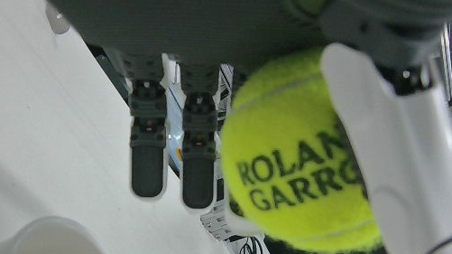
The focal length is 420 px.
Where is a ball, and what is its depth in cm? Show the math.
Pixel: (291, 176)
Edge pixels: (258, 70), (317, 253)
Span in the image = √((317 − 258)² + (253 − 70)²) = 192 px
True span ≈ 5.1 cm
Distance = focal length × true span ÷ span in the image = 420 × 5.1 ÷ 192 = 11.2 cm
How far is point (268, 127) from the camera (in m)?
0.104
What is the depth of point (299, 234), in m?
0.111
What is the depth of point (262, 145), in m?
0.106
